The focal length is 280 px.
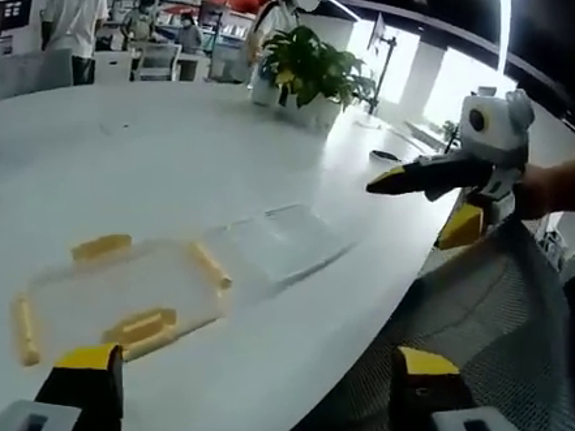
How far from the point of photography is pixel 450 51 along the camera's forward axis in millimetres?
3495

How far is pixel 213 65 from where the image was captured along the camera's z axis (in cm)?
282.8

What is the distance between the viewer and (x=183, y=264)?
0.257 meters

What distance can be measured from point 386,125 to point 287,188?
126.7 cm

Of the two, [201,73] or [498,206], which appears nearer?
[498,206]

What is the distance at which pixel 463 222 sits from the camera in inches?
7.24

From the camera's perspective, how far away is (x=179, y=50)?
286.1 cm

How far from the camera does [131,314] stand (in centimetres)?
19.3

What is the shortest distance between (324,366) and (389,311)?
0.117 meters

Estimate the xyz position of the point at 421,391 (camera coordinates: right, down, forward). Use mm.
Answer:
(49, 60, 74)

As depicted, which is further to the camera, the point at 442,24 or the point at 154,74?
the point at 442,24

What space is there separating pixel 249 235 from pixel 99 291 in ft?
0.601

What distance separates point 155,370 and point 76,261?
140 millimetres

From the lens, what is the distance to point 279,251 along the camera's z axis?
320 mm

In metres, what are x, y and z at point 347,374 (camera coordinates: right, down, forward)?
(0.056, 0.140, 0.213)

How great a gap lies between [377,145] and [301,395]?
91.7 centimetres

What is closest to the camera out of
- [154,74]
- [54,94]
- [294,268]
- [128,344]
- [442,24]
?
[128,344]

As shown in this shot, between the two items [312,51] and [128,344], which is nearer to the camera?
[128,344]

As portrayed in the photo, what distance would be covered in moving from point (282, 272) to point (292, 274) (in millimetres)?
12

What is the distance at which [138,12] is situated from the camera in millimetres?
3135

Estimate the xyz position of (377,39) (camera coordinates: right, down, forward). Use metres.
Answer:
(0.744, -1.389, 1.787)

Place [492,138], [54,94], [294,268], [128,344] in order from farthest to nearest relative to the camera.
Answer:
[54,94], [294,268], [492,138], [128,344]

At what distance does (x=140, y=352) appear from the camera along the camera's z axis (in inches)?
6.68
